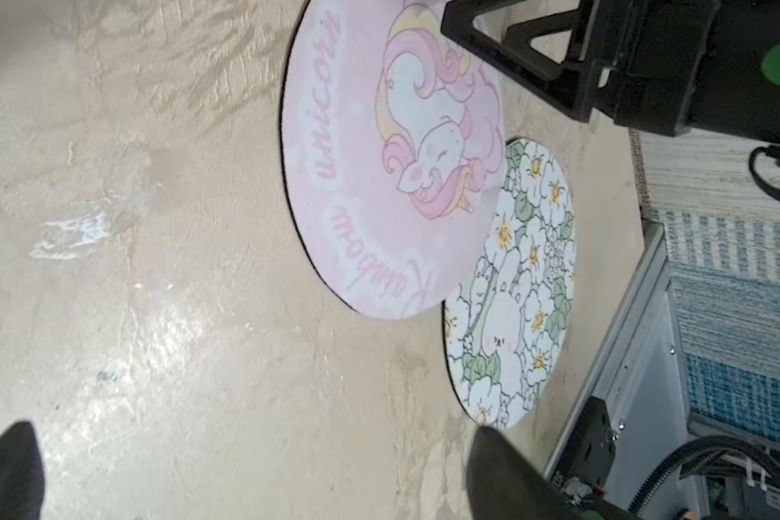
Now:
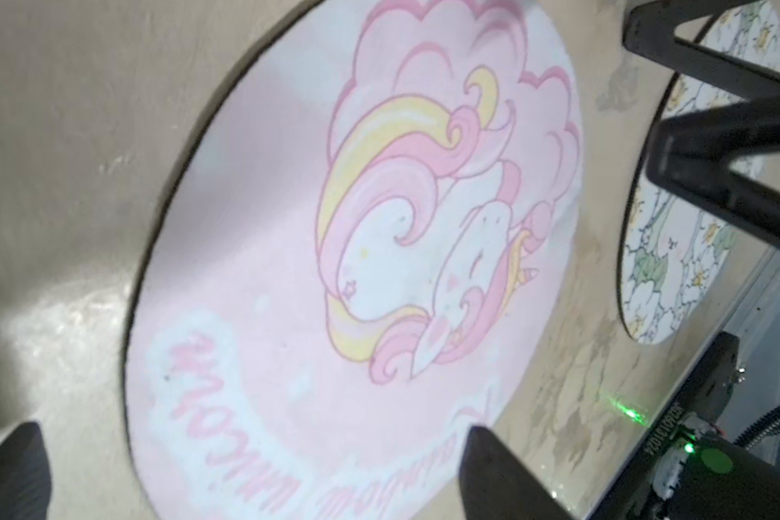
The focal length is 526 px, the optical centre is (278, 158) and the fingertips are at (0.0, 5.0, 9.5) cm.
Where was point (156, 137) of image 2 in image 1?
[10, 393]
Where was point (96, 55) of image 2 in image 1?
out of view
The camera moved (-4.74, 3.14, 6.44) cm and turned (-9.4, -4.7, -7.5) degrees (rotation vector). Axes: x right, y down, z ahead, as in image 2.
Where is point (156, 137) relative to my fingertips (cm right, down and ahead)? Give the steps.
In image 1: (10, 393)
Lens distortion: small, but non-square pixels can throw off triangulation
Depth ≈ 10.2 cm
Right of the camera = (x - centre x) * depth / focal length = (156 - 278) * 10.2 / 526 = -2.4 cm
Down from the camera = (y - centre y) * depth / focal length = (137 - 158) * 10.2 / 526 = -0.4 cm
Offset = (right, down, depth) - fingertips = (-2.4, -0.4, 10.2) - (0.0, 5.0, 9.5) = (-2.4, -5.4, 0.7) cm
Would closing now pinch that exact spot? no
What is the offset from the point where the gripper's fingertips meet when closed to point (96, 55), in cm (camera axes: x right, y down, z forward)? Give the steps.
In image 1: out of view, so can't triangulate
Depth ≈ 9.2 cm
Right of the camera = (x - centre x) * depth / focal length = (96 - 278) * 9.2 / 526 = -3.2 cm
Down from the camera = (y - centre y) * depth / focal length = (55 - 158) * 9.2 / 526 = -1.8 cm
Offset = (right, down, depth) - fingertips = (-3.2, -1.8, 9.2) - (0.0, 5.0, 9.5) = (-3.2, -6.8, -0.3) cm
Would closing now pinch that exact spot? no
